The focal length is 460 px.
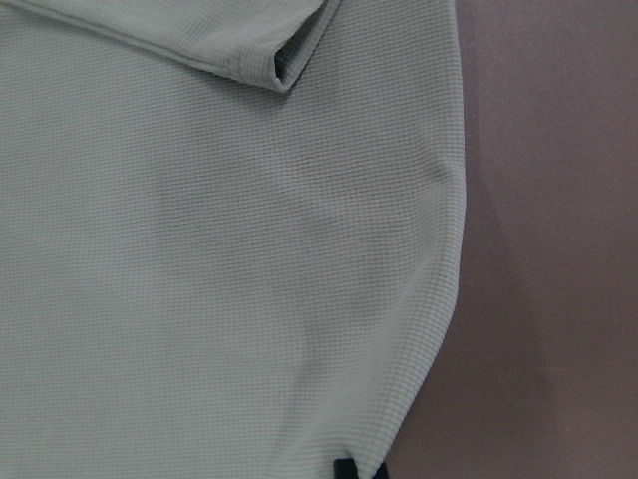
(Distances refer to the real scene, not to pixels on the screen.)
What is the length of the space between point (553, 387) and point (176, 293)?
17.0 centimetres

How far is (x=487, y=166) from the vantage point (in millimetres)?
199

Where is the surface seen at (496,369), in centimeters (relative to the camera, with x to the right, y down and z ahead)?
(7.5, 5.6, 19.5)

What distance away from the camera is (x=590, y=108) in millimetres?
194

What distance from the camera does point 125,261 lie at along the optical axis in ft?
0.72

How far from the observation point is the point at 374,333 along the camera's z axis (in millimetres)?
196

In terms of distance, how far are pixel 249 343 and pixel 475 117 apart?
0.464ft

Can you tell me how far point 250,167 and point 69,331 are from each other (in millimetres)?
119

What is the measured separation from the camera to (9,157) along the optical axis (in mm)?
234

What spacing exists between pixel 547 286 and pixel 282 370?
0.390 ft

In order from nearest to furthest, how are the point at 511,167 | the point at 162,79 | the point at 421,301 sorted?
the point at 421,301 < the point at 511,167 < the point at 162,79

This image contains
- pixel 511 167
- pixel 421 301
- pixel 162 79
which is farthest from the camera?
pixel 162 79

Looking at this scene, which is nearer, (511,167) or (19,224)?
(511,167)

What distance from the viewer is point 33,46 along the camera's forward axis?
0.23 meters

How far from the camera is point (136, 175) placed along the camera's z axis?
222 mm

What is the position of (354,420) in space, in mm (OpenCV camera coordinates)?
(12, 63, 158)

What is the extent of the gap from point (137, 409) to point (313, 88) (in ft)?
0.56

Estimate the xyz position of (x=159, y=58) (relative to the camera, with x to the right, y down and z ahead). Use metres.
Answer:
(-0.077, -0.086, 0.222)

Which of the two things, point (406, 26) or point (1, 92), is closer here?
point (406, 26)

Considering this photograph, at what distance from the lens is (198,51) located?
8.37 inches

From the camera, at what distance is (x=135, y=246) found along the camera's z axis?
0.22m

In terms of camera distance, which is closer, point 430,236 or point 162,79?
point 430,236

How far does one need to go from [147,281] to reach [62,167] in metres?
0.07
